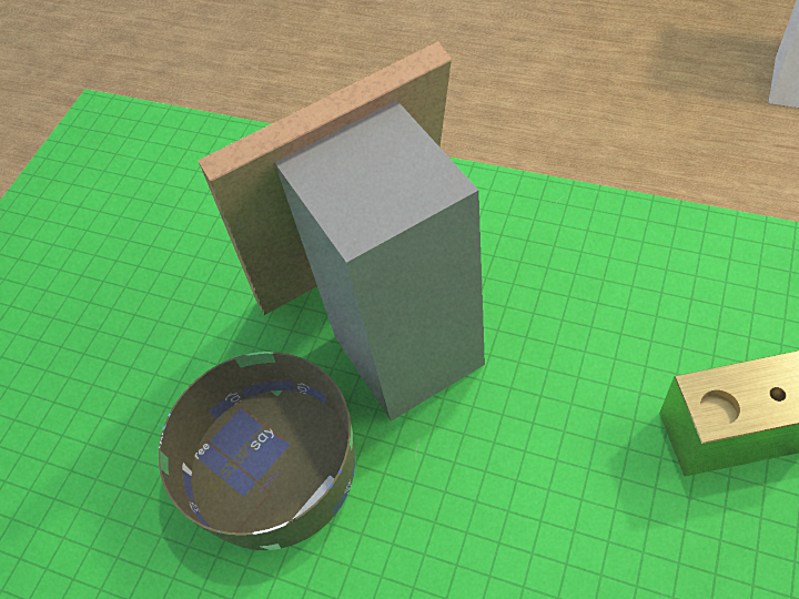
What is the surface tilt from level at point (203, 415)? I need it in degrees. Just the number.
83
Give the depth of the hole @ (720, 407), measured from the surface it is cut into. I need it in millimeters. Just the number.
6
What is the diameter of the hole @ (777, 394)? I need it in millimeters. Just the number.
8
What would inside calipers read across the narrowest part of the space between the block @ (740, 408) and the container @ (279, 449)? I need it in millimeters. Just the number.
164
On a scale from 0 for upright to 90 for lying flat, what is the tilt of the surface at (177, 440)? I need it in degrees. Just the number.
5
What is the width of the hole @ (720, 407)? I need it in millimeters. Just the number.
18
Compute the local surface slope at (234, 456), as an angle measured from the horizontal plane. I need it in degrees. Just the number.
0
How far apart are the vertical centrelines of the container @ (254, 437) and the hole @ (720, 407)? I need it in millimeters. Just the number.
231
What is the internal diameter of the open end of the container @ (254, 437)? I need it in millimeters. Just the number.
97
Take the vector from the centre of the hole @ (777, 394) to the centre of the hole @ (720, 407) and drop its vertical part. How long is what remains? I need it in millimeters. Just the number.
29
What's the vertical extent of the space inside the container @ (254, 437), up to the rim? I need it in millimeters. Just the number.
38
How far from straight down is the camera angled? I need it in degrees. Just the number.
33
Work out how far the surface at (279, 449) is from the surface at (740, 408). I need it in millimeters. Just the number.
240
